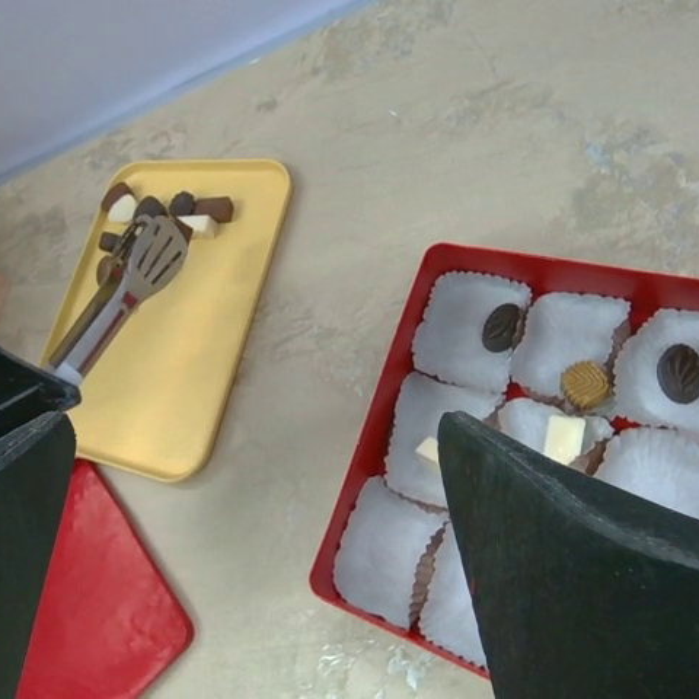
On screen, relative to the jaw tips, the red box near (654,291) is higher.
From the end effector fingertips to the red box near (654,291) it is 34.6cm.
